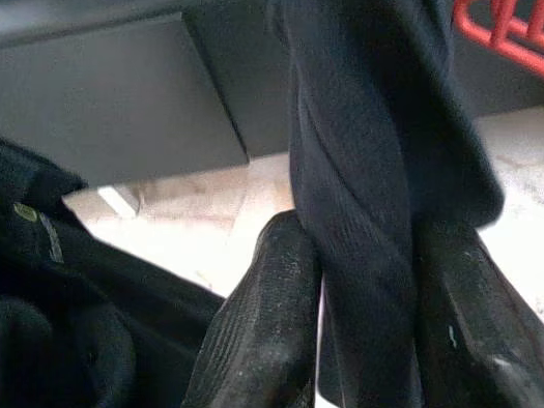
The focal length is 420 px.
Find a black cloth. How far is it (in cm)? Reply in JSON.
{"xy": [385, 151], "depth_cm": 7.2}
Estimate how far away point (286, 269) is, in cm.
6.9
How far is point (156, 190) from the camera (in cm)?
103.9
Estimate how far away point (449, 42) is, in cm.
7.4
